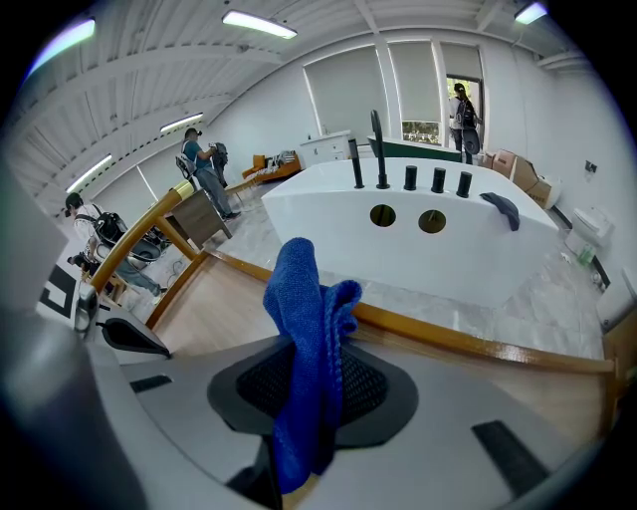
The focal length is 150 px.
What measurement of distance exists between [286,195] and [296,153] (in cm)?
340.9

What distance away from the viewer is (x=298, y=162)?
10.841 ft

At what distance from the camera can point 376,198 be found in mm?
535

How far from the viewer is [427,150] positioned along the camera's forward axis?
125.7 cm

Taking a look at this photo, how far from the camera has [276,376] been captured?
0.073 metres

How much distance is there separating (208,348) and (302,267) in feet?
0.461

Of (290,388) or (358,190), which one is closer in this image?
(290,388)

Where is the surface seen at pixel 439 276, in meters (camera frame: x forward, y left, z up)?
(0.622, -0.605, -0.063)

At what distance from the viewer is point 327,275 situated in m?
1.011

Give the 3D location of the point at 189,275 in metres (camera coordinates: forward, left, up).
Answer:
(0.235, 0.239, -0.022)

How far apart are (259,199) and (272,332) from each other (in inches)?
124.41

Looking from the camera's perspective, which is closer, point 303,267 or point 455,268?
point 303,267

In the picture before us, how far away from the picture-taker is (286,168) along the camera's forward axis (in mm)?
3127

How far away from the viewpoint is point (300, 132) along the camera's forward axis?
2789 millimetres

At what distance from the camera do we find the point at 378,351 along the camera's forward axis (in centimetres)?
7.4

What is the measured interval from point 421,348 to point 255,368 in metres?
0.111

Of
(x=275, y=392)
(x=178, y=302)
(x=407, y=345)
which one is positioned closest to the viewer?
(x=275, y=392)
